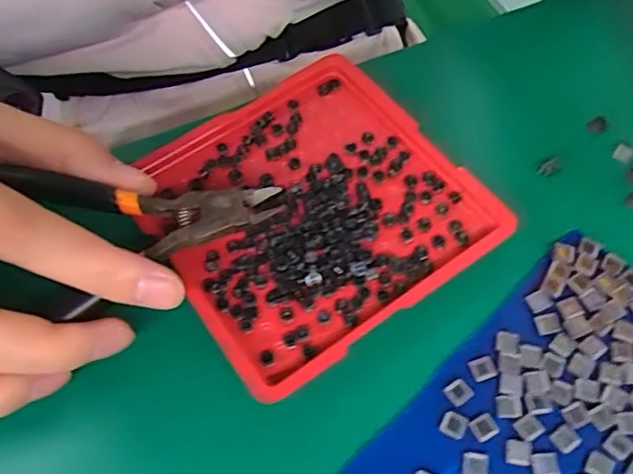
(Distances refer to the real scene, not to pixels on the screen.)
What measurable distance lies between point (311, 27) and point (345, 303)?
0.799ft

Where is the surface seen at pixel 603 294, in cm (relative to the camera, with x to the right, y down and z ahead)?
(8.9, 1.8, 19.4)

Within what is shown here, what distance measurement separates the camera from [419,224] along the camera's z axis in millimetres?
211

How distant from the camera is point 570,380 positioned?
18.1cm

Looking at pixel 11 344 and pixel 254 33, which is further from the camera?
pixel 254 33

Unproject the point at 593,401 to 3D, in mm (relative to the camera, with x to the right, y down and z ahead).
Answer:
(79, 47, 178)

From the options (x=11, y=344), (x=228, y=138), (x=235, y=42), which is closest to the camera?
(x=11, y=344)

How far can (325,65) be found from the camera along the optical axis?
24.1cm

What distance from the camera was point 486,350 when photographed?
18.6 centimetres

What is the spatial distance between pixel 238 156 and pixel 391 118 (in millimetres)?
58

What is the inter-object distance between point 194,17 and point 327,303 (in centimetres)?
19.8

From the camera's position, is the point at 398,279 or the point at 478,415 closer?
the point at 478,415

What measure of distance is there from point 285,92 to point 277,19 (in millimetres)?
131

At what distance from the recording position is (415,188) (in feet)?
0.715

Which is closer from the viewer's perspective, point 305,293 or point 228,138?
point 305,293

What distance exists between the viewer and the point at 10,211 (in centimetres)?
16.6

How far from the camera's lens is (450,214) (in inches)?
8.35

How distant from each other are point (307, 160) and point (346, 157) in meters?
0.014

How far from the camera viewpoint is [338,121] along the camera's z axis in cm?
23.5

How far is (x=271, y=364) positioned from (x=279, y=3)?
233 mm

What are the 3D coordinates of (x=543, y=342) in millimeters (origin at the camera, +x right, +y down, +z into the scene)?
(68, 32, 187)

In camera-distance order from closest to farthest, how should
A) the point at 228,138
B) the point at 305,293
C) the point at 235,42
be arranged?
the point at 305,293 → the point at 228,138 → the point at 235,42

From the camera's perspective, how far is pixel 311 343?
191mm
